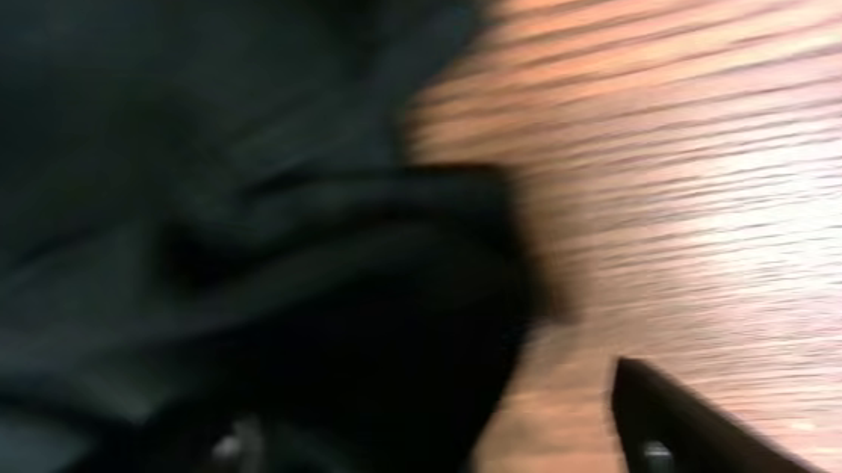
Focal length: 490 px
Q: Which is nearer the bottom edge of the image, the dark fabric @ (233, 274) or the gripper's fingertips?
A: the gripper's fingertips
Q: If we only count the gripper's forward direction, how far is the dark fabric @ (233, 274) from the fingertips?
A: 0.014 m
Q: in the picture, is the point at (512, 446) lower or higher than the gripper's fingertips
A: lower
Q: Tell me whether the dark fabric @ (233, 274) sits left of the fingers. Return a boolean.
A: true
